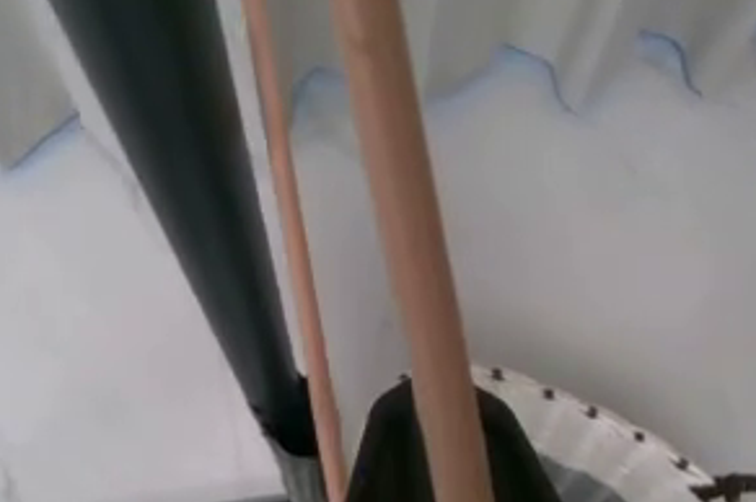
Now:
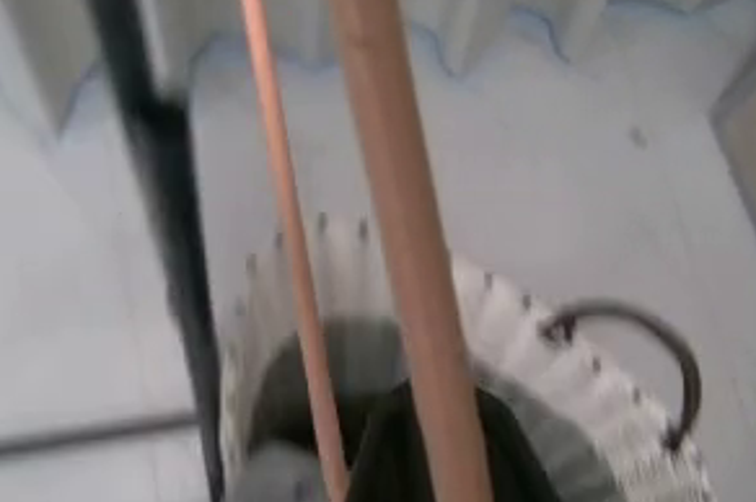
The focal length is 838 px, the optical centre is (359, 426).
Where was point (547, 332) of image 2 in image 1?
[704, 497]
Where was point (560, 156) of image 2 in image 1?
[690, 203]
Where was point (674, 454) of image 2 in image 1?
out of view
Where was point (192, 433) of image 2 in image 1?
out of view
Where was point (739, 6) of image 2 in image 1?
out of view
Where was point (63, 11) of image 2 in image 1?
hidden
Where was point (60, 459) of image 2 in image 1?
out of view
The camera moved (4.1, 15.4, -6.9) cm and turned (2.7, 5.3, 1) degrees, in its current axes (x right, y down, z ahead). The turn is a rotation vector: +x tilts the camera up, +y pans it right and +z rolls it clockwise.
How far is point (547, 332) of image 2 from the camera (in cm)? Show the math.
Match in image 1: (704, 497)
Lens distortion: small
Without the rotation = (704, 497) rotated by (-2.7, -5.3, -1) degrees = (619, 529)
Parallax in y = 529 - 332 = 197 px
Pixels from centre = 529 - 426 = 103 px
Depth = (focal length · move down - pixels from centre · move ahead) / parallax = (838 · 15.4 - 103 · (-6.9)) / 197 = (12905.2 - (-710.7)) / 197 = 13615.9 / 197 = 69.1 cm
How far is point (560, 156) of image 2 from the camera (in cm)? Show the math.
Match in image 1: (690, 203)
Lens distortion: small
Without the rotation = (690, 203) rotated by (-2.7, -5.3, -1) degrees = (597, 246)
Parallax in y = 246 - 156 = 90 px
Pixels from centre = 246 - 426 = -180 px
Depth = (focal length · move down - pixels from centre · move ahead) / parallax = (838 · 15.4 - (-180) · (-6.9)) / 90 = (12905.2 - 1242) / 90 = 11663.2 / 90 = 129.6 cm
